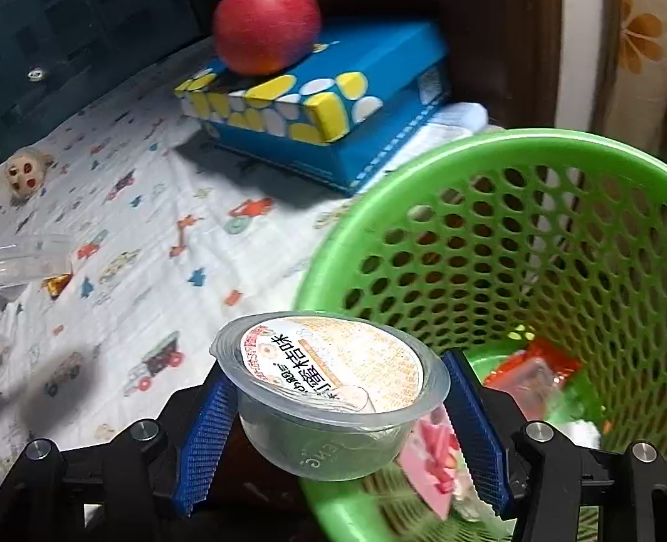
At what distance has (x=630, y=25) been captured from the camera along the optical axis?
32.0cm

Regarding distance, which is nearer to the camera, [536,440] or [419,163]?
[536,440]

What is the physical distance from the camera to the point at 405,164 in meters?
0.212

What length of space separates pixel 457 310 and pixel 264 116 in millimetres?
218

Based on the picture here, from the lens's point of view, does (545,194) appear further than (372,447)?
Yes

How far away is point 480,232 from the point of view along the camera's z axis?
25.9 cm

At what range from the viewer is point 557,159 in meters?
0.207

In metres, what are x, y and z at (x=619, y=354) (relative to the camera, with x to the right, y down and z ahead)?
(0.240, 0.074, 0.255)

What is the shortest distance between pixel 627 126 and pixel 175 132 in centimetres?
67.4

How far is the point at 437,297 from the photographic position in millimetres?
283

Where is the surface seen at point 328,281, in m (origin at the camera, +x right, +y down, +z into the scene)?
(-0.002, 0.005, 0.181)

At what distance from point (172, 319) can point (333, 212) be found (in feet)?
0.466

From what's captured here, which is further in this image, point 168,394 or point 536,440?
point 168,394

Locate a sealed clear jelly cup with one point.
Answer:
(333,384)

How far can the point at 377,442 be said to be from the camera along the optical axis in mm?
89

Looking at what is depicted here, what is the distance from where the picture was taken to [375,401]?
0.087m

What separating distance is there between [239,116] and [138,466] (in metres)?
0.278

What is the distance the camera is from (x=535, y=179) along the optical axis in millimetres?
222
